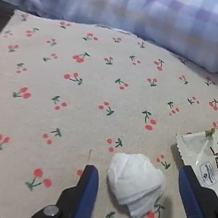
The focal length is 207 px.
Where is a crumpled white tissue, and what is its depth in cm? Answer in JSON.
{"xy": [135, 184], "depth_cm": 12.0}
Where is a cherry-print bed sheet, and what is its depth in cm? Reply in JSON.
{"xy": [39, 109], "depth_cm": 14.6}
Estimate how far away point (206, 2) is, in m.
0.212
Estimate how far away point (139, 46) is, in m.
0.229
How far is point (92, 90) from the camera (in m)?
0.171
